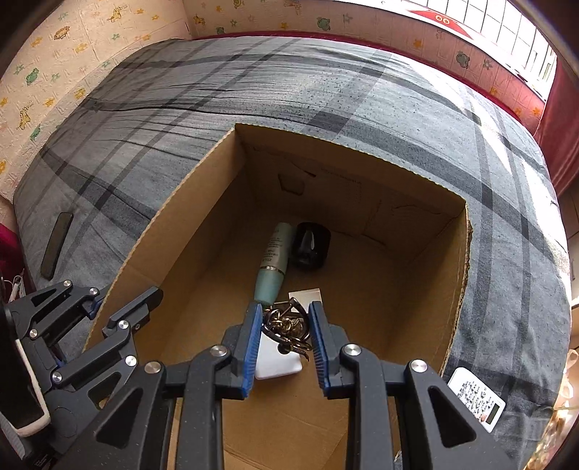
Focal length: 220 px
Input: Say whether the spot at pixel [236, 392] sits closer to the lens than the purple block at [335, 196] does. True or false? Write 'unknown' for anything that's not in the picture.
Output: unknown
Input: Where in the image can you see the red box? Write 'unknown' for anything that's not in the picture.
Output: unknown
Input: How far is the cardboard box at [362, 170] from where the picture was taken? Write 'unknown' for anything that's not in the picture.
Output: 16.3 centimeters
